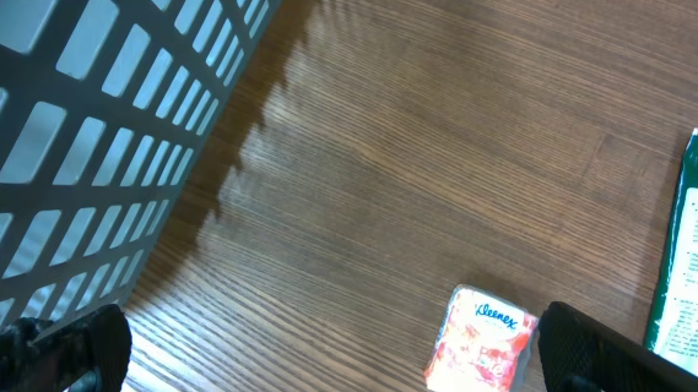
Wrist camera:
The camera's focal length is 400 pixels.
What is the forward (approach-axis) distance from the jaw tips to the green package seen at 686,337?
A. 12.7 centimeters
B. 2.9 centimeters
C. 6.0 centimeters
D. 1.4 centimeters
A
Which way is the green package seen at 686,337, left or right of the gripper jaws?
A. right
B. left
A
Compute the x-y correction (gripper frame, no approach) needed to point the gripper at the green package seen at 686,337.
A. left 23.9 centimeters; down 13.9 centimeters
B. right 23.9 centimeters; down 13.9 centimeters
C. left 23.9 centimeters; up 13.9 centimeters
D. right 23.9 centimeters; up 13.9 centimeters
B
